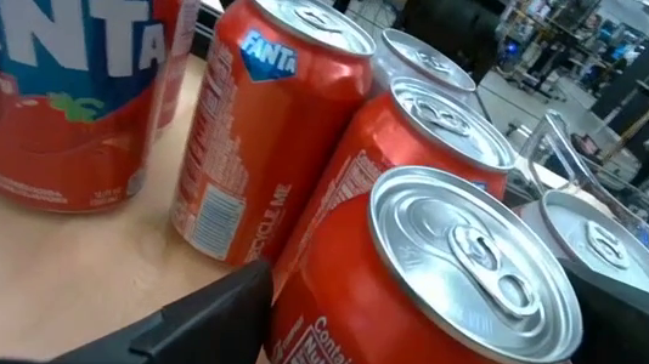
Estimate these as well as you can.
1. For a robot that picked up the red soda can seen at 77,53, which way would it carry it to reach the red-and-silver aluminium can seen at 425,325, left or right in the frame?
right
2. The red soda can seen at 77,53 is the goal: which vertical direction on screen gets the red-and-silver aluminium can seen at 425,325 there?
up
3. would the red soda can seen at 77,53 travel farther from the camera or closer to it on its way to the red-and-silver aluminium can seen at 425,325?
closer
